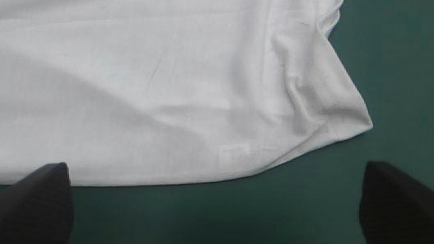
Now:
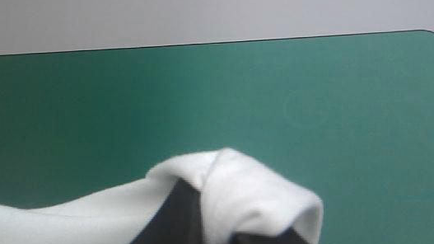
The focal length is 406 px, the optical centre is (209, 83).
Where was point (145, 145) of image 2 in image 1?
out of view
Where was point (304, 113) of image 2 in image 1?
out of view
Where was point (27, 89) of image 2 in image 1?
out of view
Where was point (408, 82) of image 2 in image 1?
out of view
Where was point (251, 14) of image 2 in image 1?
out of view
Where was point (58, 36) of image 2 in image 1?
out of view
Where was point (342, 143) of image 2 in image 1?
out of view
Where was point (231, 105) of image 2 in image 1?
out of view
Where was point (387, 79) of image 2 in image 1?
out of view
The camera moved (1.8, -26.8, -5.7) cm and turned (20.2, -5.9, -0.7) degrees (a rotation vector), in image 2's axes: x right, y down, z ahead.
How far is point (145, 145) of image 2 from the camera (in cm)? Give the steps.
Same point in image 1: out of view, so can't triangulate
Depth ≈ 54.4 cm
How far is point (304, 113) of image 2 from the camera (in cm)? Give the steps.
Same point in image 1: out of view, so can't triangulate
Depth ≈ 54.7 cm
